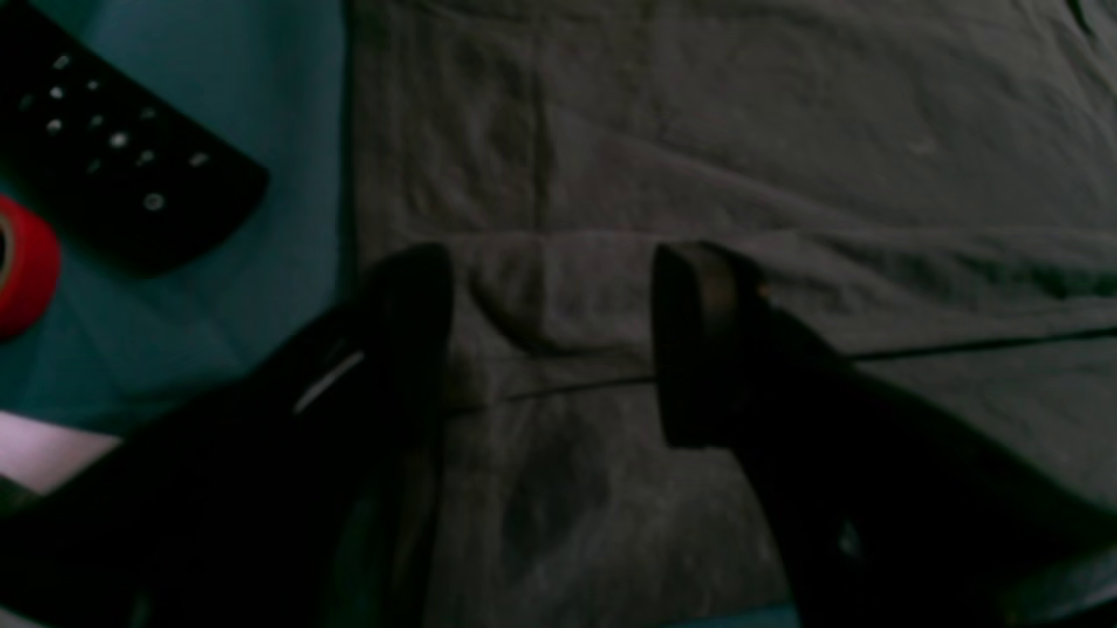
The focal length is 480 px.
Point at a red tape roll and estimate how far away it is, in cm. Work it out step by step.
Pixel: (22, 262)
Endpoints: (30, 210), (30, 325)
Apparent size = 325 − 210 = 115 px
Actual size ≈ 3.7 cm
Distance = focal length × actual size ÷ apparent size = 480 × 3.7 ÷ 115 = 15.4 cm
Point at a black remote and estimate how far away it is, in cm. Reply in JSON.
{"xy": [121, 147], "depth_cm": 14.8}
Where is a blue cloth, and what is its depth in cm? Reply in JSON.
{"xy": [278, 79], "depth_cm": 17.4}
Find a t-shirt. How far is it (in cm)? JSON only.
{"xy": [741, 158], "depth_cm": 18.6}
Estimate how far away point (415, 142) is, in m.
0.174
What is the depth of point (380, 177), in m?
0.170
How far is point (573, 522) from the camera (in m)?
0.147
